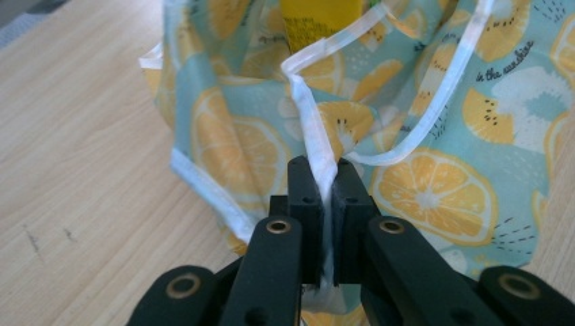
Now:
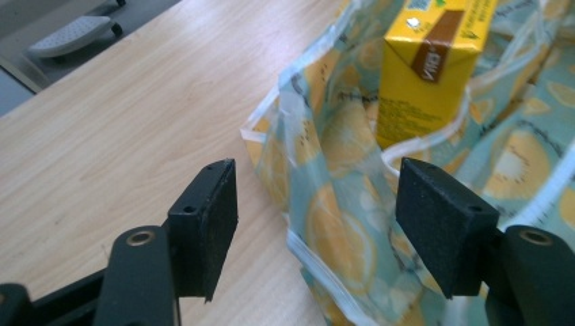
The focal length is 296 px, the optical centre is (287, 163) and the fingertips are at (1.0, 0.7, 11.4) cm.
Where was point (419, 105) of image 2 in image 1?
[324, 19]
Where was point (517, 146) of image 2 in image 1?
[438, 59]
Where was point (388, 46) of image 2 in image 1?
out of view
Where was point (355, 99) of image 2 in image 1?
[279, 40]
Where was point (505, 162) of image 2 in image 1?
[428, 78]
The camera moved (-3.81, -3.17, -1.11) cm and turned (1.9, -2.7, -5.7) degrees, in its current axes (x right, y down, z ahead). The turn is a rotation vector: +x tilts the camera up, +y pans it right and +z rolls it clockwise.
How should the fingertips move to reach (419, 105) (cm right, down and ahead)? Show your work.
Match in image 1: (324, 19)
Lens distortion: small
Without the rotation = (324, 19) rotated by (-1.9, 2.7, 5.7) degrees = (351, 35)
Parallax in y = 35 - 105 = -70 px
Pixels from centre = 35 - 163 = -128 px
Depth = (focal length * move down - pixels from centre * move ahead) / parallax = (296 * (-3.17) - (-128) * (-1.11)) / (-70) = (-938.32 - 142.08) / (-70) = -1080.4 / (-70) = 15.4 cm
Right of the camera = (x - centre x) * depth / focal length = (419 - 287) * 15.4 / 296 = 6.9 cm
Down from the camera = (y - centre y) * depth / focal length = (105 - 163) * 15.4 / 296 = -3.0 cm
From the fingertips = (right, down, depth) - fingertips = (6.9, -3.0, 15.4) - (1.0, 0.7, 11.4) = (5.9, -3.7, 4.0) cm
Would closing now pinch that exact spot? no
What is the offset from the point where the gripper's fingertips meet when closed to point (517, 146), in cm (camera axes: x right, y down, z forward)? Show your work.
Match in image 1: (438, 59)
Lens distortion: small
Without the rotation = (438, 59) rotated by (-1.9, 2.7, 5.7) degrees = (464, 84)
Parallax in y = 84 - 146 = -62 px
Pixels from centre = 84 - 163 = -79 px
Depth = (focal length * move down - pixels from centre * move ahead) / parallax = (296 * (-3.17) - (-79) * (-1.11)) / (-62) = (-938.32 - 87.69) / (-62) = -1026.01 / (-62) = 16.5 cm
Right of the camera ~ 13.0 cm
Down from the camera ~ -1.0 cm
From the fingertips = (right, down, depth) - fingertips = (13.0, -1.0, 16.5) - (1.0, 0.7, 11.4) = (12.0, -1.7, 5.1) cm
Would closing now pinch that exact spot? no
